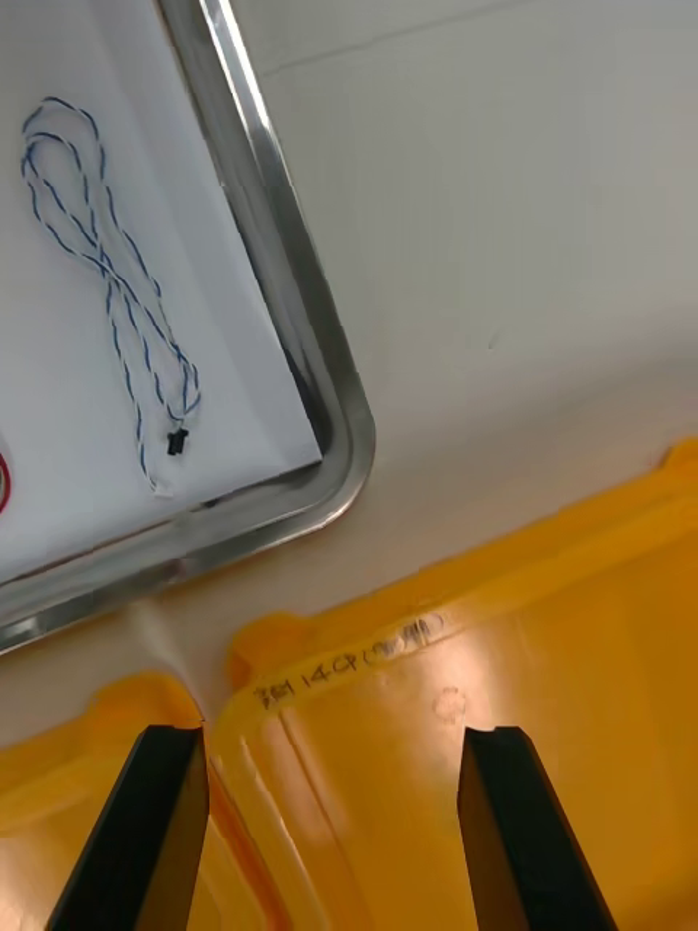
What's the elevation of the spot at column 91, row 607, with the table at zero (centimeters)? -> 3.1cm.
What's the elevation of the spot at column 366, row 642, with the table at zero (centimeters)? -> 6.7cm.
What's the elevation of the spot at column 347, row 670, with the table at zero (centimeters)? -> 6.7cm.
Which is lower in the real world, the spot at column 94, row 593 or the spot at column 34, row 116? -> The spot at column 34, row 116.
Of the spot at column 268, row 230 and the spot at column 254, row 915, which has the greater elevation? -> The spot at column 254, row 915.
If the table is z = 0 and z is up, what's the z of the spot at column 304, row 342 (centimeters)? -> 1.7cm.
